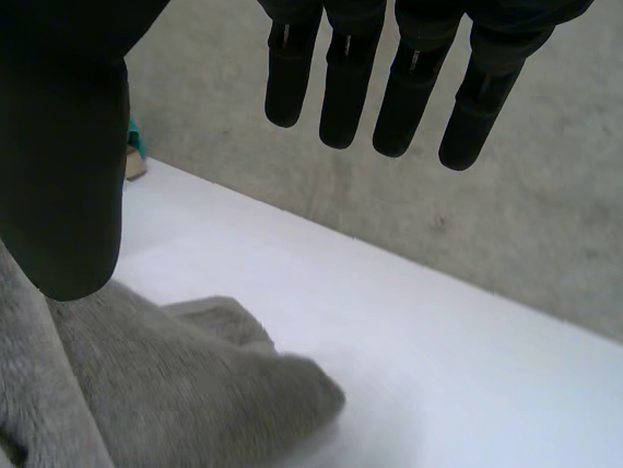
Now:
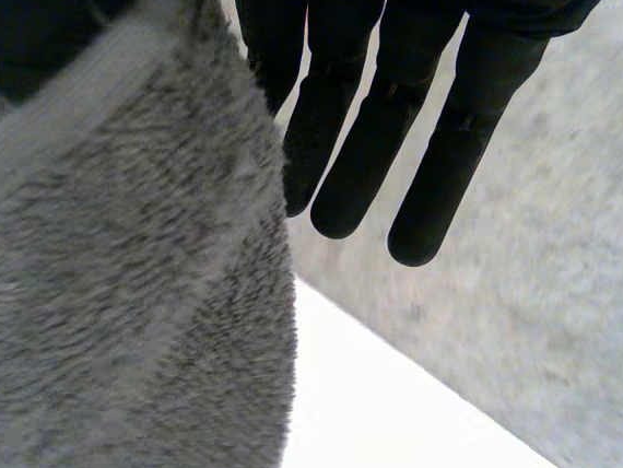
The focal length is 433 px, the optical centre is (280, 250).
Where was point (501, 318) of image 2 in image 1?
[528, 207]
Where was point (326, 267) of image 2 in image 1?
[341, 203]
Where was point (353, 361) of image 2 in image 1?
[389, 281]
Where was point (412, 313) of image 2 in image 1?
[436, 224]
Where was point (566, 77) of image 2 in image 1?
out of view
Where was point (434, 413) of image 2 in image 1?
[481, 314]
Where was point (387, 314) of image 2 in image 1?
[411, 233]
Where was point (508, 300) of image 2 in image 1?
[532, 186]
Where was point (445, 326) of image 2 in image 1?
[472, 230]
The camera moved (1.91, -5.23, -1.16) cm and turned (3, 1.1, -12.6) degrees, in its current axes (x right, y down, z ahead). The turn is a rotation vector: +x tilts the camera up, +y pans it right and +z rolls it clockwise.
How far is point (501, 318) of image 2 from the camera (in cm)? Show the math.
Match in image 1: (528, 207)
Lens distortion: small
Corrected for the turn = (528, 207) rotated by (-3, -1.1, 12.6) degrees = (518, 283)
Disparity in y = 283 - 318 = -35 px
Pixels from centre = 283 - 250 = 33 px
Depth = (focal length * move down - pixels from centre * move ahead) / disparity = (433 * (-5.23) - 33 * (-1.16)) / (-35) = (-2264.59 - (-38.28)) / (-35) = -2226.31 / (-35) = 63.6 cm
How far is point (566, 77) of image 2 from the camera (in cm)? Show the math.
Match in image 1: out of view, so can't triangulate
Depth by eye ~ 55.8 cm
